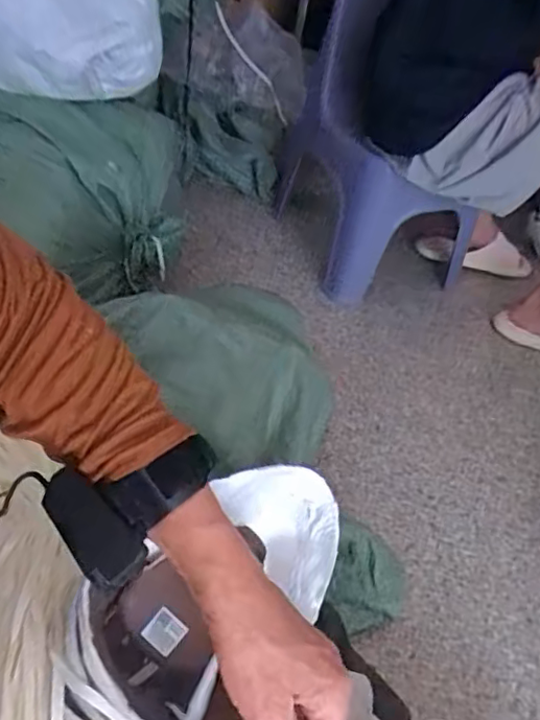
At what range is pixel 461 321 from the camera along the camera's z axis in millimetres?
1415

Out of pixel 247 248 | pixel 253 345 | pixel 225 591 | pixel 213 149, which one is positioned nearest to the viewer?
pixel 225 591

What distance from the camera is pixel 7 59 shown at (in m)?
1.071

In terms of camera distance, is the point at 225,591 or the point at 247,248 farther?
the point at 247,248

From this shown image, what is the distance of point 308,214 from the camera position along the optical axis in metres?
1.589

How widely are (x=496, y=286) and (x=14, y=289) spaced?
1.361 m

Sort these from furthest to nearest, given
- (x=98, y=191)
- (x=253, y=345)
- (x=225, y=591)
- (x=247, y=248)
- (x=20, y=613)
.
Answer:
1. (x=247, y=248)
2. (x=98, y=191)
3. (x=253, y=345)
4. (x=20, y=613)
5. (x=225, y=591)

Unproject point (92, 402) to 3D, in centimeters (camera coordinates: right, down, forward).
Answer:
(-10.3, 2.5, 34.7)

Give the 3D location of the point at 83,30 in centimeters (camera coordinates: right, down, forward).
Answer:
(-34.0, -58.8, 111.3)

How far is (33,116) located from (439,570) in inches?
40.28

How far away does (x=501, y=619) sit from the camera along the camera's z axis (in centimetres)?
95.5

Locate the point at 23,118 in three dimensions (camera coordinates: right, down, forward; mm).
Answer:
(-433, -419, 1065)

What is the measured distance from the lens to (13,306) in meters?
0.330

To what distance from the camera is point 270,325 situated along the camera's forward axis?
1039 millimetres

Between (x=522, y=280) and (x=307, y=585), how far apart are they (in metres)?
1.243

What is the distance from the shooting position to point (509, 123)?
3.500 feet

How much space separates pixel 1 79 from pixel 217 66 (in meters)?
0.799

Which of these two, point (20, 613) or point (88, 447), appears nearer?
point (88, 447)

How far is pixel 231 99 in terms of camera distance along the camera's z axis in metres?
1.692

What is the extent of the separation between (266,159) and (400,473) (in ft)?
2.902

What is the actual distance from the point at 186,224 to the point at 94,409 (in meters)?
0.893

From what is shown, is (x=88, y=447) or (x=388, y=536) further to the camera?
(x=388, y=536)

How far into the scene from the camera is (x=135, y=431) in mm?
345
